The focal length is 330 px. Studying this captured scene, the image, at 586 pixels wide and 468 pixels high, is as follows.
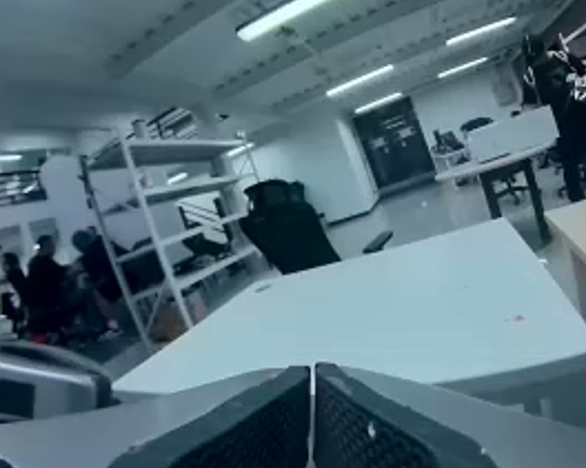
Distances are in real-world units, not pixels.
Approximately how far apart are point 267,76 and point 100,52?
2.28 meters

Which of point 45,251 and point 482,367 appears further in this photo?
point 45,251

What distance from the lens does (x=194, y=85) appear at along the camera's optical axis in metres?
4.24

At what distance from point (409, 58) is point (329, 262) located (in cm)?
446.0

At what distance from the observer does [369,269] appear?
2.689 ft

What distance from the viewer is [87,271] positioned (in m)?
3.28

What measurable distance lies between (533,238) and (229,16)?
3.47 metres

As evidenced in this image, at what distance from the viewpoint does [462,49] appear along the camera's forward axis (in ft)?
14.62

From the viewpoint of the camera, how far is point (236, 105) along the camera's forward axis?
4849 mm

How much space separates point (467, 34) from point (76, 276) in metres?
6.25

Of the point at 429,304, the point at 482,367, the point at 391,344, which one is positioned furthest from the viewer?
the point at 429,304

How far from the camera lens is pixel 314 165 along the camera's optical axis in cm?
511.3

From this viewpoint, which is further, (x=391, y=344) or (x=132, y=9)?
(x=132, y=9)

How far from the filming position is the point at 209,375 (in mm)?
544

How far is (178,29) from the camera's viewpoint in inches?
104.19

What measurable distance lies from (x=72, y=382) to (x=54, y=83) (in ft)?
12.79

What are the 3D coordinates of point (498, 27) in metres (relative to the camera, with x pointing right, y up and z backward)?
(3.217, 3.210, -4.175)

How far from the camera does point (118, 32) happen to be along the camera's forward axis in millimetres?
2546

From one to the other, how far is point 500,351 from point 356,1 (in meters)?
4.14

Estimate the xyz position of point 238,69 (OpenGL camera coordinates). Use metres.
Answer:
(-0.756, 2.218, -4.222)

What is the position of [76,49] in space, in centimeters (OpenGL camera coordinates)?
(-199.7, 163.7, -251.8)

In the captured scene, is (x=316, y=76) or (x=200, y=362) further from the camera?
(x=316, y=76)

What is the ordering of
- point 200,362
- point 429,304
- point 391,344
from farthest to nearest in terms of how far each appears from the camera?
point 200,362 > point 429,304 > point 391,344
